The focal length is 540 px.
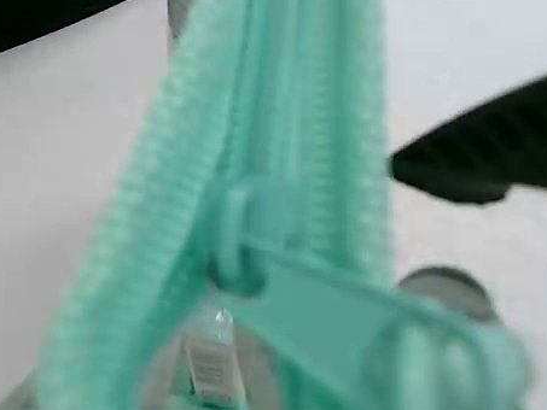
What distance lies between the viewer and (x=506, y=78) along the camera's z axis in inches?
10.70

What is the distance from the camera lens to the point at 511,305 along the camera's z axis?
22.3 centimetres

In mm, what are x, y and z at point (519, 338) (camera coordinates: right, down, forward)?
(93, 50, 217)

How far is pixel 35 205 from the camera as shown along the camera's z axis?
250 millimetres

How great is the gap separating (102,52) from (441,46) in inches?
7.10

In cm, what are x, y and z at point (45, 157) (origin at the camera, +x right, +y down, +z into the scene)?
(-11.3, -2.3, 26.2)

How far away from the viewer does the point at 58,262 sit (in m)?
0.237

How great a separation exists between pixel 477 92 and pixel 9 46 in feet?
0.829

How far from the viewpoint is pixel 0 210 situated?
0.250m

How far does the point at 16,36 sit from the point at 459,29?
245 mm

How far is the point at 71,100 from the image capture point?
0.277m

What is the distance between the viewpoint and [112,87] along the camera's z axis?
28.0 cm

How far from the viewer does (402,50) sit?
0.282m

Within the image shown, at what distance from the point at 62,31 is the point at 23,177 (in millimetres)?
96

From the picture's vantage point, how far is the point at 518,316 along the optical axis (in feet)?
0.725

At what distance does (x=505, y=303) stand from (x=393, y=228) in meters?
0.051

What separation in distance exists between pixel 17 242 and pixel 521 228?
0.719ft

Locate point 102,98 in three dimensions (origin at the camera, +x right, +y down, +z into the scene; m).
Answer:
(-0.089, -0.056, 0.277)
